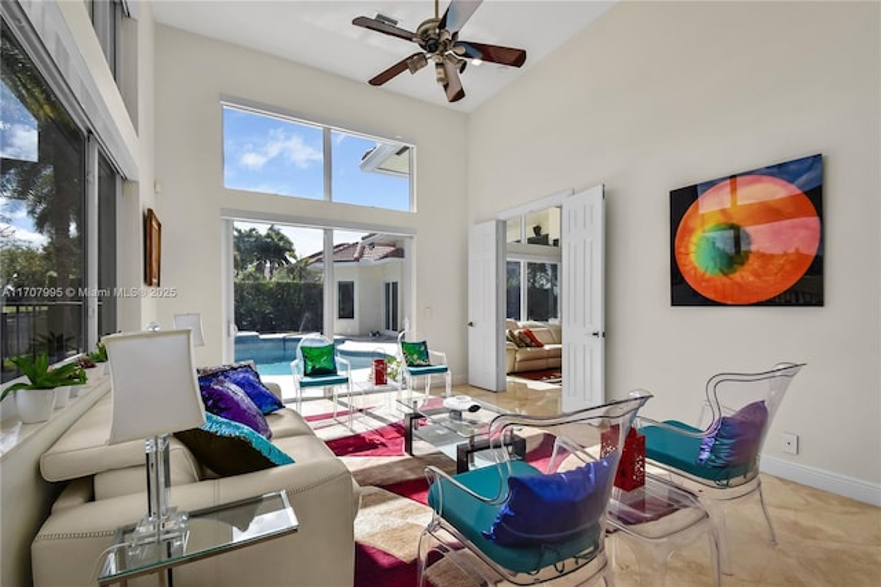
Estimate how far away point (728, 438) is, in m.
1.872
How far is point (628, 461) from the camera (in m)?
1.893
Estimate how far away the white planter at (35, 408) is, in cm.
136.1
